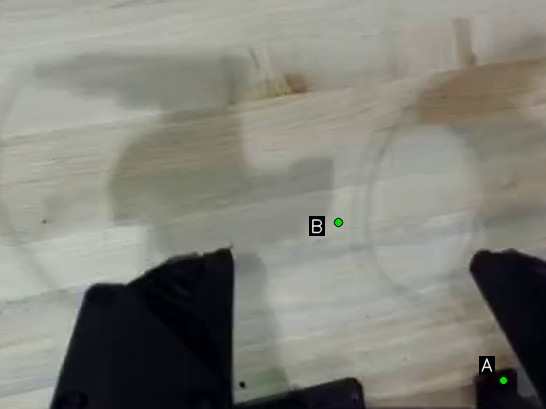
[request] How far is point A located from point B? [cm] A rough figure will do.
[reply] ~26 centimetres
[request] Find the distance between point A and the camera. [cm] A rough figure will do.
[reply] ~57 centimetres
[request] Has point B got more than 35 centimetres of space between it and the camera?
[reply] yes
